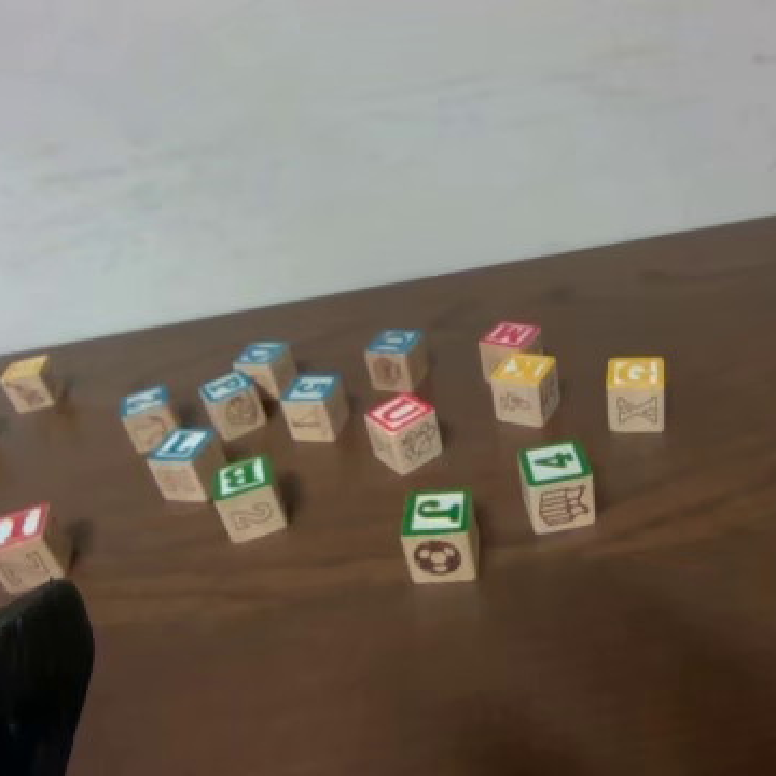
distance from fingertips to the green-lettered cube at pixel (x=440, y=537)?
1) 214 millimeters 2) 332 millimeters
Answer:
1) 214 millimeters
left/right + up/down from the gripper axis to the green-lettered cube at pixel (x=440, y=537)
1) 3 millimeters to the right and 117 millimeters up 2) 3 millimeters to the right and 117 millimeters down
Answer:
2) 3 millimeters to the right and 117 millimeters down
